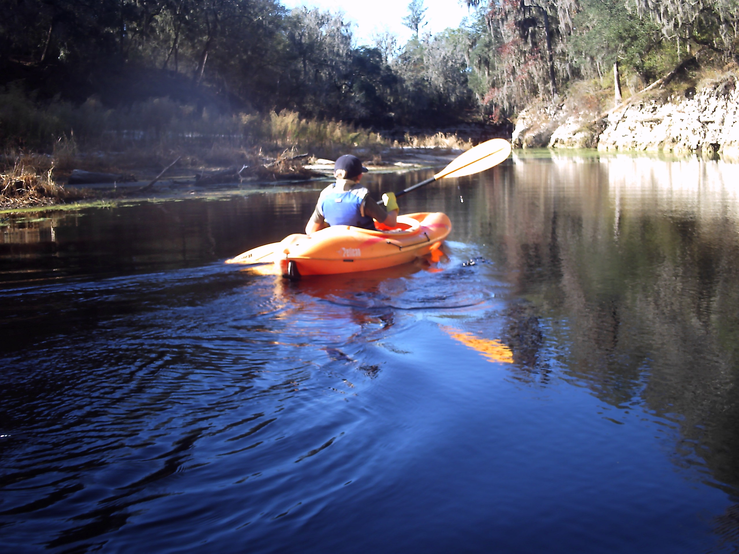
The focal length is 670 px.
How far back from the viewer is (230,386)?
11.7ft

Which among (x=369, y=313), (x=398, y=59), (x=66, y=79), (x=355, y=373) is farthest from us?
(x=398, y=59)

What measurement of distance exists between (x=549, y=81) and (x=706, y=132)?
14254 mm

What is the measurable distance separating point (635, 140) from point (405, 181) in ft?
51.9

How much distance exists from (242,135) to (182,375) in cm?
1838

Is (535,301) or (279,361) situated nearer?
(279,361)

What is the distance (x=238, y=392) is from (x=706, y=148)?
2619cm

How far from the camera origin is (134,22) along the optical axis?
1000 inches

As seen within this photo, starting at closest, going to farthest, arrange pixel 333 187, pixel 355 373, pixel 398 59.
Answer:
pixel 355 373 < pixel 333 187 < pixel 398 59

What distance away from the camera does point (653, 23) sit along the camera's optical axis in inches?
1141

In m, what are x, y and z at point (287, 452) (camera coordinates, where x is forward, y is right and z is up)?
(2.84, -0.35, -0.74)

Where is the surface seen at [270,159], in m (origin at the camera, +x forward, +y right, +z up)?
(18.75, -2.75, 3.27)

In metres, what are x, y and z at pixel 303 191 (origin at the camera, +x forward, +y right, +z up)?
(15.99, -1.56, 2.03)

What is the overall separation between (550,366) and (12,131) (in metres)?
15.0

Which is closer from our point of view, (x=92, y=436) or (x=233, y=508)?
(x=233, y=508)

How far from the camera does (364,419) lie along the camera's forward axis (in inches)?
126

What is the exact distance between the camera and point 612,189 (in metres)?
13.9

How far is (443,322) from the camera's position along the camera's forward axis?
4.88 metres

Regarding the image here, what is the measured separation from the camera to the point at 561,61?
123 ft

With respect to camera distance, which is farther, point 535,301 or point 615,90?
point 615,90

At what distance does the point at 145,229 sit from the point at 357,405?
7133mm

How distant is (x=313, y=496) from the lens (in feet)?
8.29

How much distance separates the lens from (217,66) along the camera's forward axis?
94.6ft
